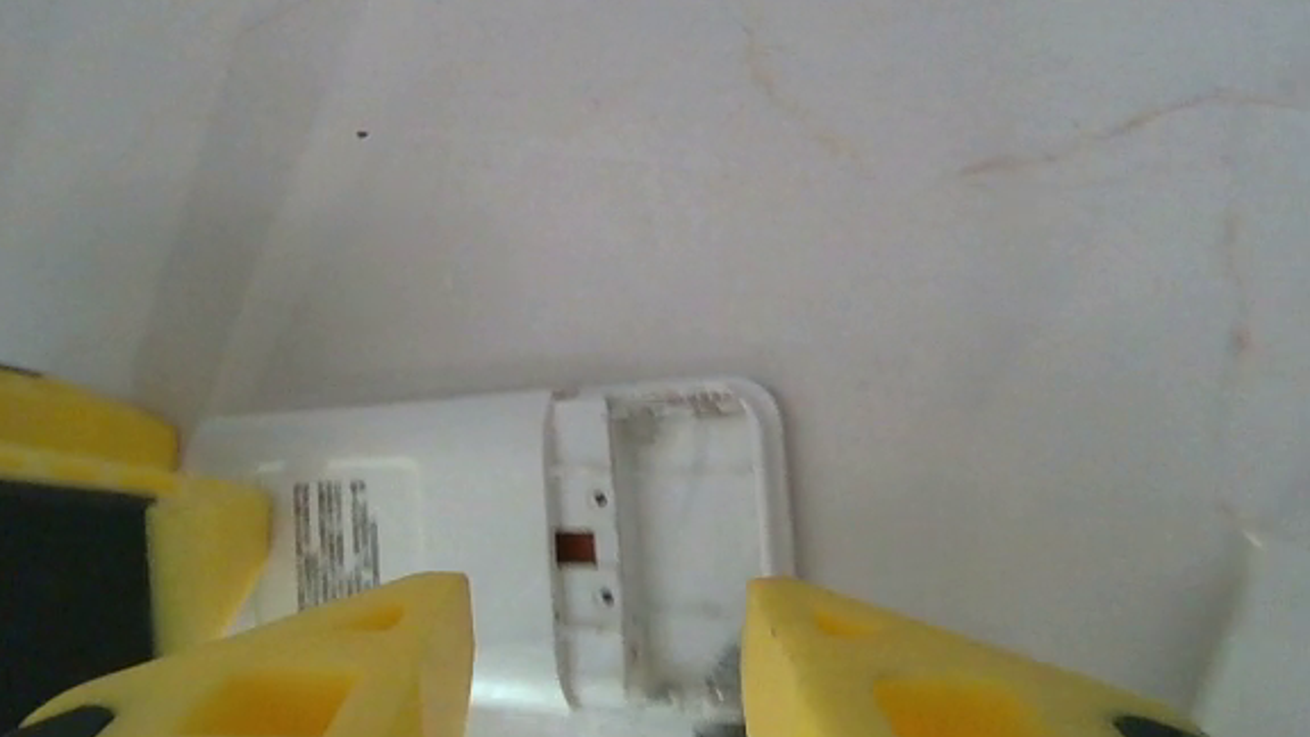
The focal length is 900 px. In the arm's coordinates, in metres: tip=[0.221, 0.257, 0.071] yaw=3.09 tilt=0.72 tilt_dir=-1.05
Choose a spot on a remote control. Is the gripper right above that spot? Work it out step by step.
Remote control: at (421, 503)
Where the gripper would land: (762, 543)
Gap right in the picture ≈ -0.057 m
Gap up in the picture ≈ 0.005 m
Picture right, in the arm's axes = (cos(yaw), sin(yaw)) = (cos(3.09), sin(3.09)) = (-0.999, 0.052)
Picture up, in the arm's axes = (-sin(yaw), cos(yaw)) = (-0.052, -0.999)
Move = gap right · picture right + gap up · picture up = -0.057 · (-0.999, 0.052) + 0.005 · (-0.052, -0.999) = (0.057, -0.008) m
Target = tip + move = (0.221, 0.257) + (0.057, -0.008) = (0.278, 0.249) m
Length of the move = √(0.057² + (-0.008)²) = 0.058 m
Lined up (within 0.02 m)? 0.058 ≥ 0.02, so no
